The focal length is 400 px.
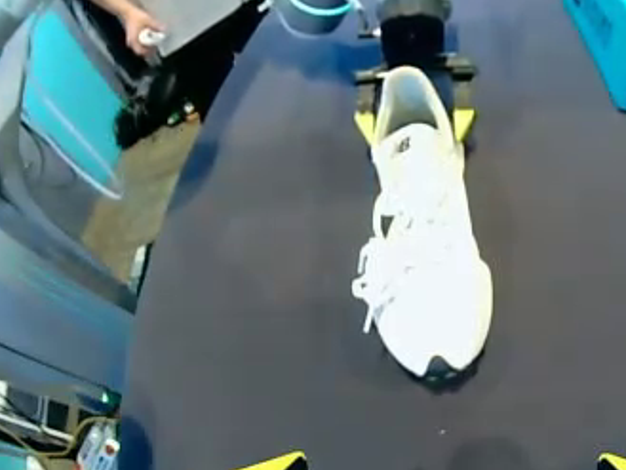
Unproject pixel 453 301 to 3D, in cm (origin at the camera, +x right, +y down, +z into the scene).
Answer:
(10.3, 4.8, 27.8)

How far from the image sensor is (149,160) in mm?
2322

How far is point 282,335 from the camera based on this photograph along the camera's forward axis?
397 millimetres

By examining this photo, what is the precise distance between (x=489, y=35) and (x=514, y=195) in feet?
1.147

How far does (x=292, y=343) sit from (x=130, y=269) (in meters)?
1.716

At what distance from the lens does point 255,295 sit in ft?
1.432

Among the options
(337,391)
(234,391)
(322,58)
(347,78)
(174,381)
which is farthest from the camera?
(322,58)

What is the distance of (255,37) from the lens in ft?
2.762

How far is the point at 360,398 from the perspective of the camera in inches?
13.03

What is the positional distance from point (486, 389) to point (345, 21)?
71.9cm

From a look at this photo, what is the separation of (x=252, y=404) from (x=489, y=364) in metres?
0.232

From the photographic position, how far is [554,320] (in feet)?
0.970

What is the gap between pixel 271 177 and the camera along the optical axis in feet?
1.740

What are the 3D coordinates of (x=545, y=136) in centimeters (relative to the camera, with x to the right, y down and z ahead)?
(26.0, -12.9, 40.7)

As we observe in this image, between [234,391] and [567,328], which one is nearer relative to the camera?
[567,328]

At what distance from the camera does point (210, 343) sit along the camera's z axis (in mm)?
430

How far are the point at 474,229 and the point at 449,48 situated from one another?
35.3 centimetres

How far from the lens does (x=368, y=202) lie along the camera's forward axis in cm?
44.4

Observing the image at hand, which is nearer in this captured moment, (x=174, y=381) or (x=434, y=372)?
(x=434, y=372)

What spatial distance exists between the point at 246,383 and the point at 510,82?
49.6cm

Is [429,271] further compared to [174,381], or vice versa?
[174,381]

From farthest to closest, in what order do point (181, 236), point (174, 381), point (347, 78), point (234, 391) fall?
1. point (347, 78)
2. point (181, 236)
3. point (174, 381)
4. point (234, 391)

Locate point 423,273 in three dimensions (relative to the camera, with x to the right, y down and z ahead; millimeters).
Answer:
(81, 28, 286)
